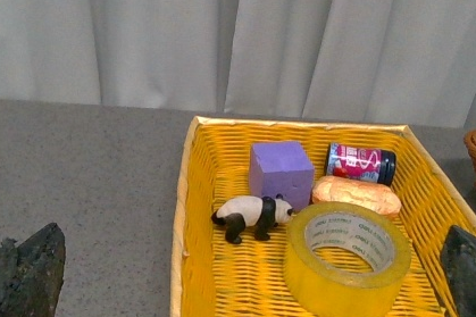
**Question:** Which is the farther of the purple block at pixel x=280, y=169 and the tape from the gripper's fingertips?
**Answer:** The purple block

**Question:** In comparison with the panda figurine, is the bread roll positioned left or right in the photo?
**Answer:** Right

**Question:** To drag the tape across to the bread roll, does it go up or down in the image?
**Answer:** Up

